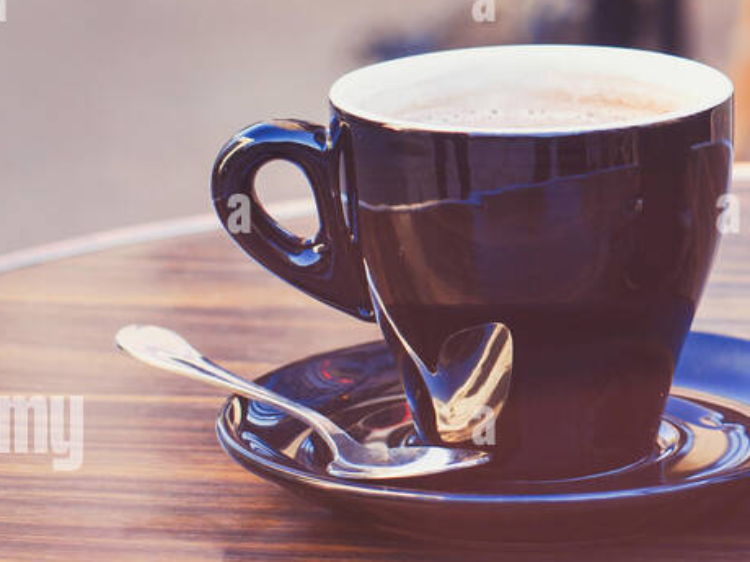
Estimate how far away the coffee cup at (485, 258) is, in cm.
125.7
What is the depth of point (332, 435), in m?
1.27
